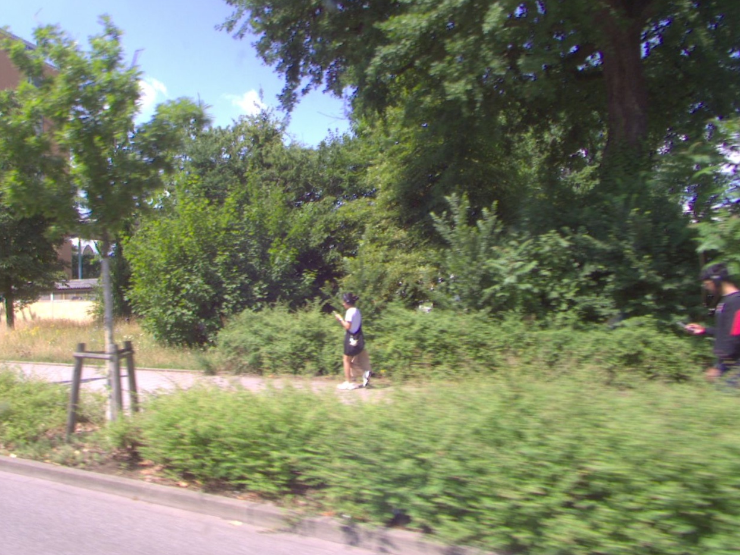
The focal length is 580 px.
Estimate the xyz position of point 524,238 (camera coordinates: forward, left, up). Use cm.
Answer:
(1116, -276, 67)

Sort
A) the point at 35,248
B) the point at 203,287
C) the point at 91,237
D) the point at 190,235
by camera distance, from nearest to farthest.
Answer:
the point at 91,237
the point at 203,287
the point at 190,235
the point at 35,248

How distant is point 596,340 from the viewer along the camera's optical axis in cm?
947

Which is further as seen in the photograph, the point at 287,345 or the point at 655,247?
the point at 287,345

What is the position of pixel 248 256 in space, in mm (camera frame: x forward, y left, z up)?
(20105, 4249, 734)

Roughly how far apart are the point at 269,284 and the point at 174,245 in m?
3.35

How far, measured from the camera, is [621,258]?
10528mm

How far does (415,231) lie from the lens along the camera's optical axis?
68.6 feet

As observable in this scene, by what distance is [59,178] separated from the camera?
619 cm

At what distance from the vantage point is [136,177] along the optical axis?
19.5 ft

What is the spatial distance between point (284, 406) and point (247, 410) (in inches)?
18.5

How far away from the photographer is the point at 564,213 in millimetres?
12902

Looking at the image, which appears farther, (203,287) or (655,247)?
(203,287)

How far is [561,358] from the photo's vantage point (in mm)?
9575

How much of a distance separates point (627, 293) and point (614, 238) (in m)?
1.15

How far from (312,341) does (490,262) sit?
383 cm

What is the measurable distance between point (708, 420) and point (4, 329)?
24.0 meters

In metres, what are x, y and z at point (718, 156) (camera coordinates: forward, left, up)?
(9.16, -4.88, 1.62)

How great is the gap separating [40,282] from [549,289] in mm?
21994

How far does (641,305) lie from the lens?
1026cm

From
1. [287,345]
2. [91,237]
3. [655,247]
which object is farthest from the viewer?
[287,345]

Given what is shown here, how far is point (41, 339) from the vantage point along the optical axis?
1838cm

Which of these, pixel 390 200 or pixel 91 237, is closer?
pixel 91 237
